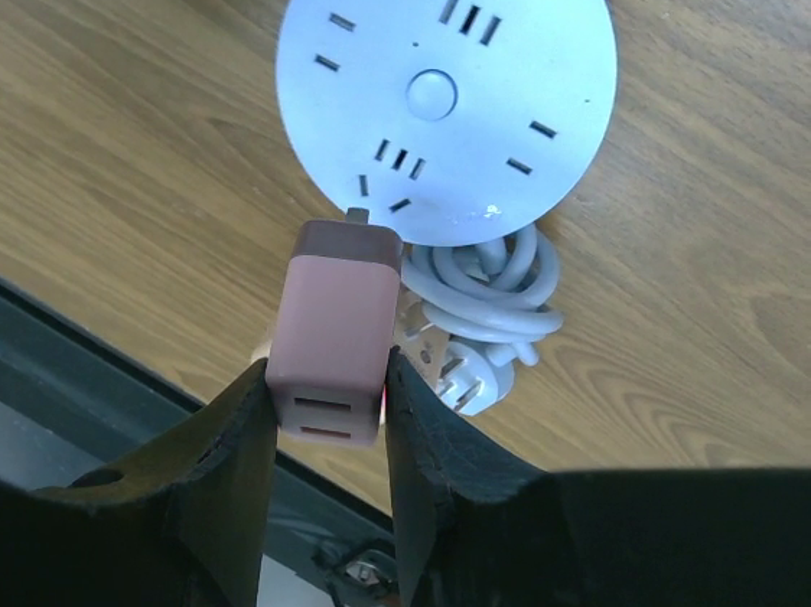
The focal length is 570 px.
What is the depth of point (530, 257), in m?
0.196
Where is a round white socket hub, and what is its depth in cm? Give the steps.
Pixel: (446, 69)
Edge pixels: (279, 95), (614, 95)
Size in the image = 614 - 279 = 335 px
Real size ~ 9.9 cm
Depth = focal length * real size / size in the image = 570 * 9.9 / 335 = 16.8 cm
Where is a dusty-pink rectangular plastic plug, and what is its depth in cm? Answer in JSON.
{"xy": [335, 329], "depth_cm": 12.5}
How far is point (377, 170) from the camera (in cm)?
18.6
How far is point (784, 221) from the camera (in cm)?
18.9
